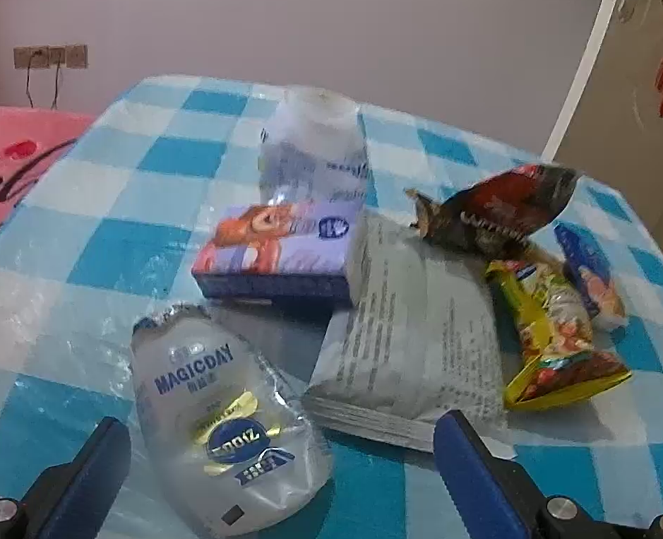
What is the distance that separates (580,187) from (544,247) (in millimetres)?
198

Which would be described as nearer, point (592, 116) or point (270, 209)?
point (270, 209)

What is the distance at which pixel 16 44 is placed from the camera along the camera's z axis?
1.169 meters

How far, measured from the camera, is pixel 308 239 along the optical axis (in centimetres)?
18.8

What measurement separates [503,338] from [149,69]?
58.87 inches

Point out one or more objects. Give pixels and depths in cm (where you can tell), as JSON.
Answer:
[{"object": "dark red wrapper", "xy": [507, 210], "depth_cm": 23.4}, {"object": "silver MAGICDAY pouch", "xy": [228, 432], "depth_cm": 14.0}, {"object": "blue-checked table", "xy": [174, 237], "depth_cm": 23.1}, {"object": "crushed clear bottle", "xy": [312, 153]}, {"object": "purple tissue pack", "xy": [279, 256], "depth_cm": 18.3}, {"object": "grey packet", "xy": [419, 337], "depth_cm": 18.9}]

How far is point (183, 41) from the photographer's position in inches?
48.98

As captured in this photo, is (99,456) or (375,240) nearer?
(99,456)

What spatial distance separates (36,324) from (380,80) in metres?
1.373

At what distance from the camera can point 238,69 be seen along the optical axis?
1.322 metres

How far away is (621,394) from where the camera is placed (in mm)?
222

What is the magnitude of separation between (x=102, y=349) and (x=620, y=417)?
28.6cm

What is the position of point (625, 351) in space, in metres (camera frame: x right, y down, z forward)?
(0.213, 0.053, 0.254)

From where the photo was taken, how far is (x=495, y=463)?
0.286ft

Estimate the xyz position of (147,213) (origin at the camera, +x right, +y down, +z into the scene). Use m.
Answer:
(-0.109, -0.035, 0.242)

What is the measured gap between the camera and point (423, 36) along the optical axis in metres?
1.225

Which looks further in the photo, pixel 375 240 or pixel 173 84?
pixel 173 84

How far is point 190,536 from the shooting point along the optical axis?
124 millimetres
